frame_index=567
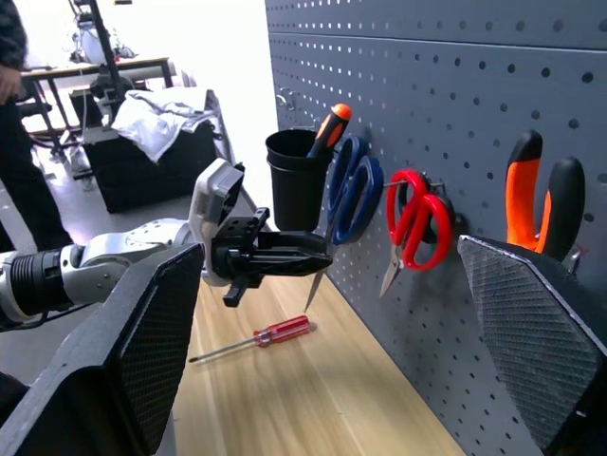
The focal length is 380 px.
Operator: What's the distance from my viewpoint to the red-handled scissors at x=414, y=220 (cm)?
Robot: approximately 32.9 cm
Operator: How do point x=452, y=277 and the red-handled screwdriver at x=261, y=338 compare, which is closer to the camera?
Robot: point x=452, y=277
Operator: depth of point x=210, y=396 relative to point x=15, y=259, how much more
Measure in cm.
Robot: approximately 10.4 cm
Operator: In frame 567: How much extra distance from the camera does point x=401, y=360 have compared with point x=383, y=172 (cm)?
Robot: approximately 7.9 cm
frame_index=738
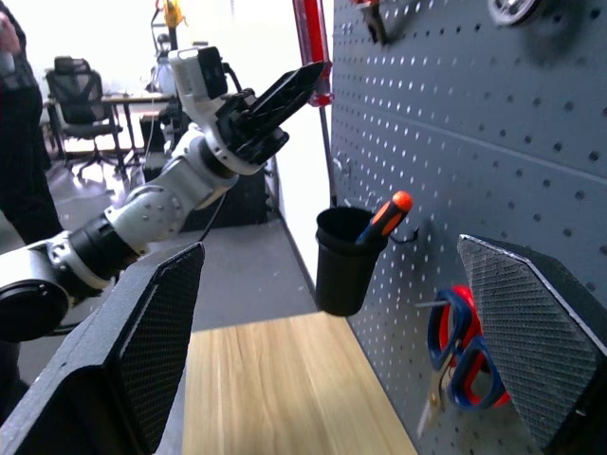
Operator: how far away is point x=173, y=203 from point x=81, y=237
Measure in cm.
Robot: approximately 8.6 cm
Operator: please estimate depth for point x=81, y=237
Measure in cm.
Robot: approximately 33.8 cm
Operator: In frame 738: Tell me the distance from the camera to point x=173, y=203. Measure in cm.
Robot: approximately 35.4 cm
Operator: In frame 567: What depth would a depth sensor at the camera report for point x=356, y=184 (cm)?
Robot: approximately 37.8 cm
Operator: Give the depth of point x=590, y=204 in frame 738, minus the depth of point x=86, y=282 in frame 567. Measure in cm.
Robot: -15.6 cm
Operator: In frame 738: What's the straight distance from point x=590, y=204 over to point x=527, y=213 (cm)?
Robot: approximately 4.4 cm
